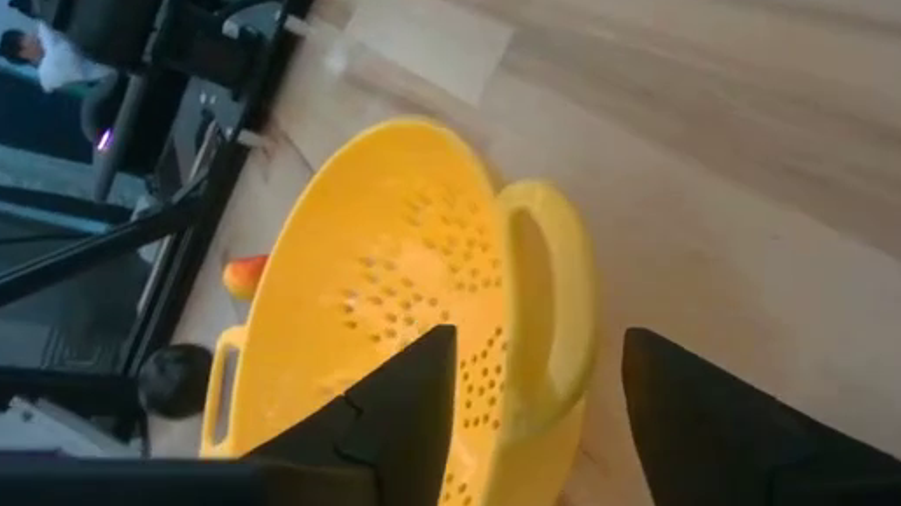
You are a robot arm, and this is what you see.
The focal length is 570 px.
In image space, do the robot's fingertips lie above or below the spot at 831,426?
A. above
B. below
A. above
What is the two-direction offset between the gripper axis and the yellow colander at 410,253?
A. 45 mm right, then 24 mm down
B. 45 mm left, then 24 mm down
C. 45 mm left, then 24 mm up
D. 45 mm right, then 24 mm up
B. 45 mm left, then 24 mm down
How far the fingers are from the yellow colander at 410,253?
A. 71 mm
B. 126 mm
B. 126 mm
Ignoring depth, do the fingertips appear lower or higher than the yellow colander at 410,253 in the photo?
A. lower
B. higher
A. lower
